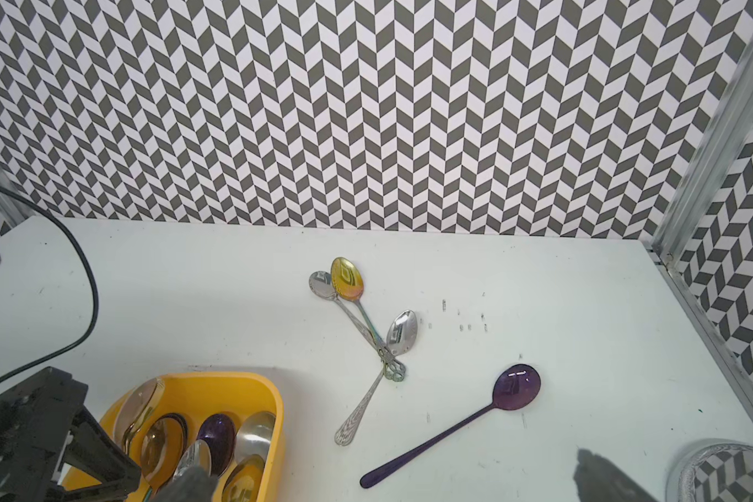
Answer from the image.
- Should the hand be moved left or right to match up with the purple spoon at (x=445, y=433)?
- Right.
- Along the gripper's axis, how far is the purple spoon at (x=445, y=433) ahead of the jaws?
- About 20.1 cm.
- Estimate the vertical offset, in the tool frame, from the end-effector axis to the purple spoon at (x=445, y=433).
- Down: 22.5 cm.
